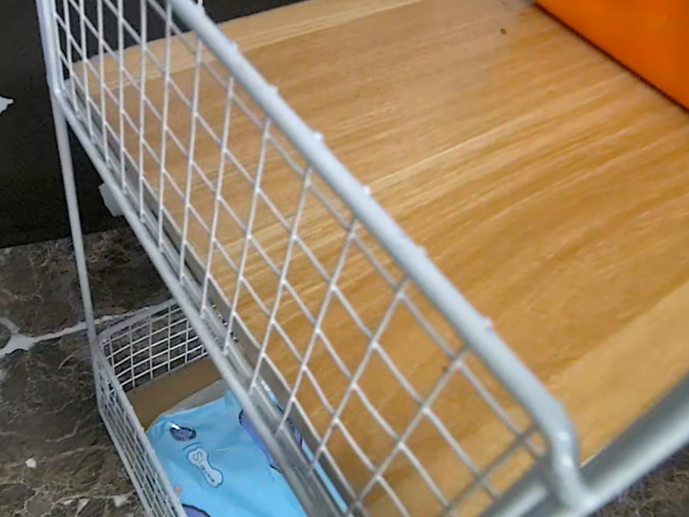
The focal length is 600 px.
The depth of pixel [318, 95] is 0.217 m.
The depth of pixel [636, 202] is 0.214 m.
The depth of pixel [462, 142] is 0.216 m.
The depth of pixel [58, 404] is 0.372 m.
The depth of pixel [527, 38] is 0.270 m.
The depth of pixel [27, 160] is 0.431 m.
